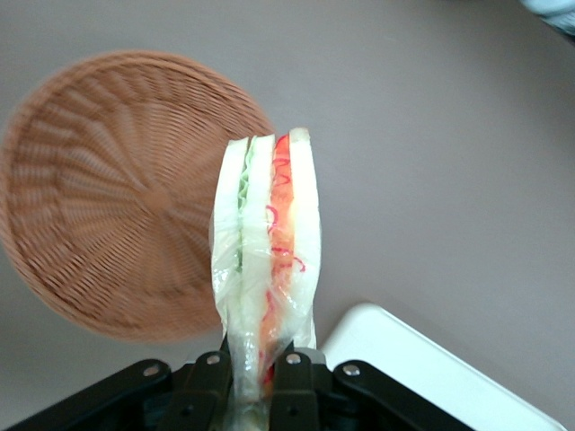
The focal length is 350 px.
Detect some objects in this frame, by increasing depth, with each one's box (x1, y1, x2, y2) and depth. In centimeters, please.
1. brown wicker basket: [0, 51, 272, 341], 37.8 cm
2. white rectangular board: [322, 303, 566, 431], 43.8 cm

